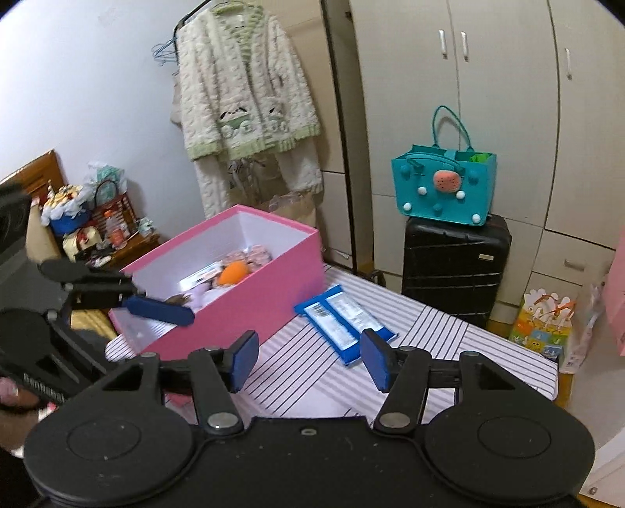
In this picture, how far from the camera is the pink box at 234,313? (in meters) Around 0.322 meters.
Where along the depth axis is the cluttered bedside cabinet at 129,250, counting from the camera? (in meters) Around 1.031 meters.
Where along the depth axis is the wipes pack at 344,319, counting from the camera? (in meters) Around 0.372 meters.
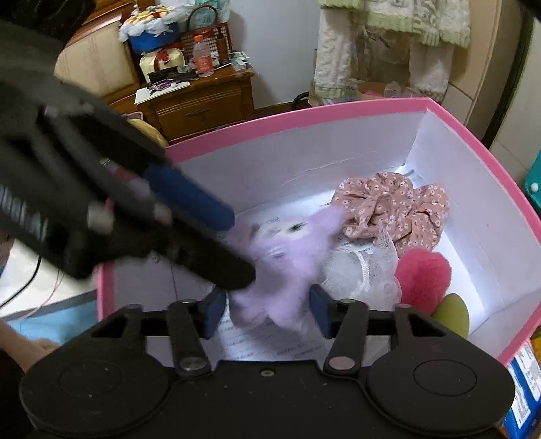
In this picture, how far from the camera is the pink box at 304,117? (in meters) Around 0.167 meters.
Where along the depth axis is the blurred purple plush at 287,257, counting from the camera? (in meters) Around 0.150 meters.
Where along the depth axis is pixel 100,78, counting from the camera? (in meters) Around 0.725 meters.
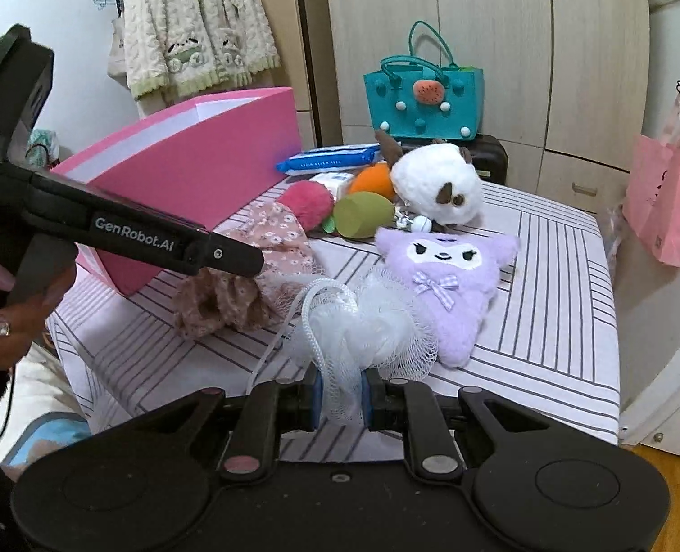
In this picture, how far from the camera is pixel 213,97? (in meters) Around 0.413 meters.
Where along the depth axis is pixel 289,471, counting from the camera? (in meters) Around 0.059 meters.
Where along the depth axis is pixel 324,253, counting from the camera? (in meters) Around 0.269 meters.
